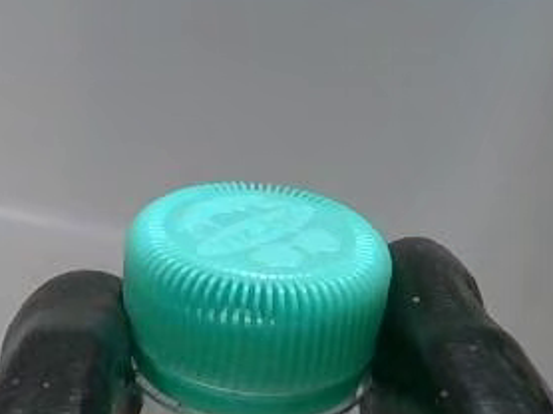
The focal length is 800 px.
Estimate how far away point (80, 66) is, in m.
0.222
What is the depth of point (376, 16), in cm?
20.1
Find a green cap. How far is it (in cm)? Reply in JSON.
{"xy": [253, 281], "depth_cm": 8.0}
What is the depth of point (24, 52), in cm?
22.3
